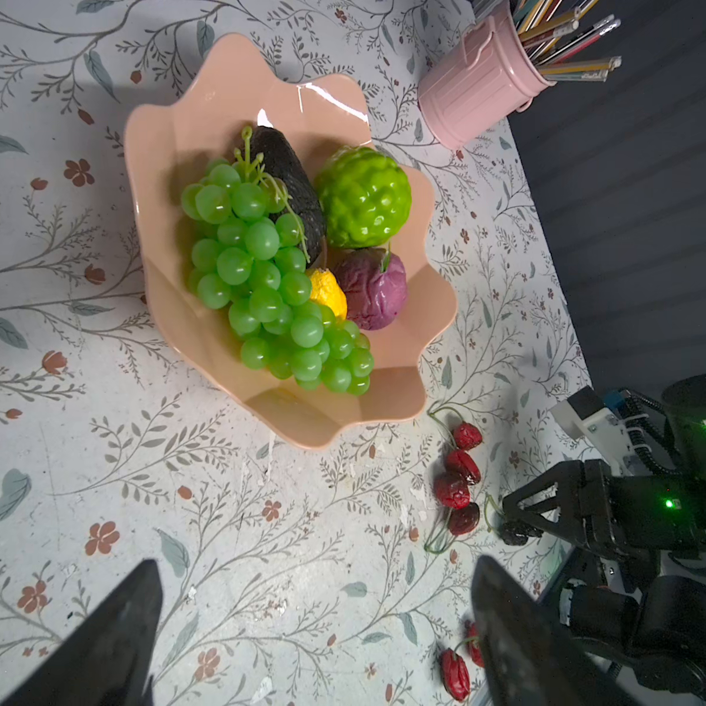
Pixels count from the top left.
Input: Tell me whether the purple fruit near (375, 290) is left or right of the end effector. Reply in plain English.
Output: Relative to my fingers, the purple fruit near (375, 290) is on my right.
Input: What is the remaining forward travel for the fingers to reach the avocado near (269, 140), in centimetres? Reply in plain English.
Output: The approach-axis offset between the TCP and the avocado near (269, 140) is 22.5 centimetres.
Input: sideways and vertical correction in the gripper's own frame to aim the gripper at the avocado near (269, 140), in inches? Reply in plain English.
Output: Aligning the claw with the avocado near (269, 140) in the gripper frame takes 1.0 inches left and 3.4 inches up.
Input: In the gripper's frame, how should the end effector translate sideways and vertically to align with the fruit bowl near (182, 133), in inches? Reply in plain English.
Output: To line the gripper up with the fruit bowl near (182, 133) in its own frame, it should move 3.0 inches left and 3.6 inches up.
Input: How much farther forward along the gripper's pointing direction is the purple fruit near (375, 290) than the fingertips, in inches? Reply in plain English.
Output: The approach depth from the fingertips to the purple fruit near (375, 290) is about 8.1 inches.
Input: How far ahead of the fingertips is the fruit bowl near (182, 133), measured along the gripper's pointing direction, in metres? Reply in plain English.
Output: The fingertips would draw even with the fruit bowl near (182, 133) after a forward move of 0.206 metres.
